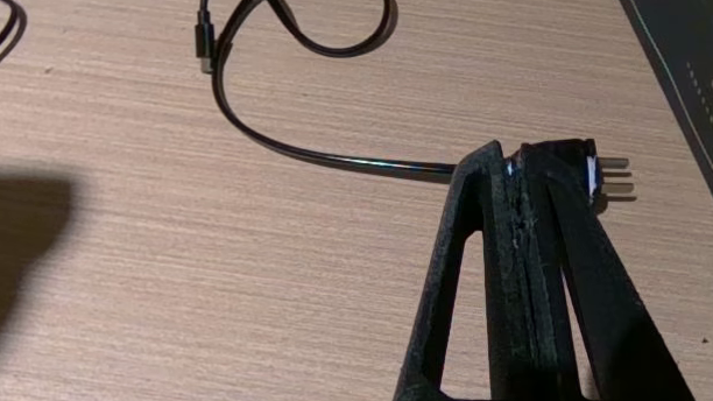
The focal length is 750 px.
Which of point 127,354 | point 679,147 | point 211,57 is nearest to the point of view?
point 127,354

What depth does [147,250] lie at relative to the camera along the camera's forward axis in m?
0.308

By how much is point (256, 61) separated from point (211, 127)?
0.043 metres

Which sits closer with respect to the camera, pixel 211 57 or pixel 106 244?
pixel 106 244

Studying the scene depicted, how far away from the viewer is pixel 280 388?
10.77 inches

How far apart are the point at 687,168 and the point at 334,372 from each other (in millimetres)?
174

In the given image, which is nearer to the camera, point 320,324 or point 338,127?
point 320,324

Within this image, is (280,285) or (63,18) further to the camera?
(63,18)

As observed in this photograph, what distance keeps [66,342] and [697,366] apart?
0.233 m

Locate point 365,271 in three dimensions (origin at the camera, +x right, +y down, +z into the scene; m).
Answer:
(0.004, 0.028, 0.298)

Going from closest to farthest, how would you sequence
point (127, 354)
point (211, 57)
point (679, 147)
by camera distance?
point (127, 354)
point (679, 147)
point (211, 57)

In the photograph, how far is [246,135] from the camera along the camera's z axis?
1.104ft

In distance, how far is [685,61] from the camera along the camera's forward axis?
310 mm

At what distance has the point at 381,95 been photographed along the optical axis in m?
0.346

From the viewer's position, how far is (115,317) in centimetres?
29.3

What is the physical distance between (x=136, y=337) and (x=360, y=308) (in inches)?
3.23

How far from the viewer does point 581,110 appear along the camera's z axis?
33.6cm

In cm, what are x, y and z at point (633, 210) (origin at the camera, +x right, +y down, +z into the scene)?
(11.6, 0.4, 30.6)

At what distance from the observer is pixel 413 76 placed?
35.2cm

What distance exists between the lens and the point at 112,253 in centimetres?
30.8

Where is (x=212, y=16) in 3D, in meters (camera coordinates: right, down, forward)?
(-0.069, -0.090, 0.378)

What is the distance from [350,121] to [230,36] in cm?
7.8

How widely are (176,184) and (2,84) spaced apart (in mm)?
102
